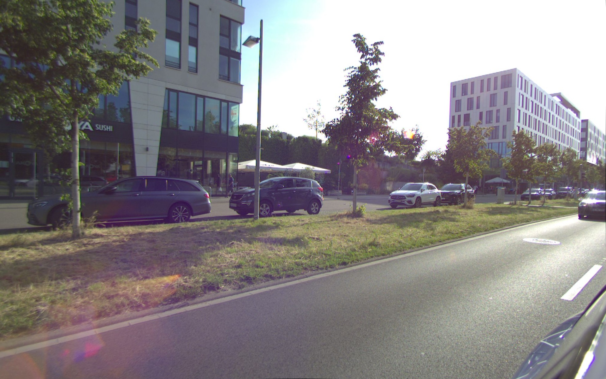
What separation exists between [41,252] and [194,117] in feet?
57.1

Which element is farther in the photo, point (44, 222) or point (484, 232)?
point (484, 232)

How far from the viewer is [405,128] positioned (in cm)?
5807

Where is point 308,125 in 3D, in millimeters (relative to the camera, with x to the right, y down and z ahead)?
(1335, -7912, 43003)

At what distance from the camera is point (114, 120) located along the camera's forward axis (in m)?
18.6

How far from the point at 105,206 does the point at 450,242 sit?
31.3 ft

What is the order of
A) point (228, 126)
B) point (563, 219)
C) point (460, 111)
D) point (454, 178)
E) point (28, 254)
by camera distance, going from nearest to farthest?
point (28, 254) < point (563, 219) < point (228, 126) < point (454, 178) < point (460, 111)

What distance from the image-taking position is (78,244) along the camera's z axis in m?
6.33

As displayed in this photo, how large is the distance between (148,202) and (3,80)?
431 centimetres

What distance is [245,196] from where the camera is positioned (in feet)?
39.6

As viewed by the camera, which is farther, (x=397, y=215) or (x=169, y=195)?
(x=397, y=215)

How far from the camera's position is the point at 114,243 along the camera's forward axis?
6.59 m

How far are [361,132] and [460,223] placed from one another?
4732mm

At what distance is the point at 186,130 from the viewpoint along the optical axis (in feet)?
70.2

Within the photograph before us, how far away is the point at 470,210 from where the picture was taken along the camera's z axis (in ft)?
53.3

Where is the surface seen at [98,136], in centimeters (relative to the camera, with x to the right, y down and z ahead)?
(-1162, -274, 1818)

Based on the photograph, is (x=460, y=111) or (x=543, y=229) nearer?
(x=543, y=229)

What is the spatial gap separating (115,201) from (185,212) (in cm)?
199

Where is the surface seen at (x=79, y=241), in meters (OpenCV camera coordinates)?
(-4.53, 1.11, 6.47)

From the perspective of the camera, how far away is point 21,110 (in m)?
6.30

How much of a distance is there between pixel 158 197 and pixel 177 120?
12886 mm

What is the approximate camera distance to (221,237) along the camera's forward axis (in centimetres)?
752

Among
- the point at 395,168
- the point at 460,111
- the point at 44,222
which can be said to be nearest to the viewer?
the point at 44,222
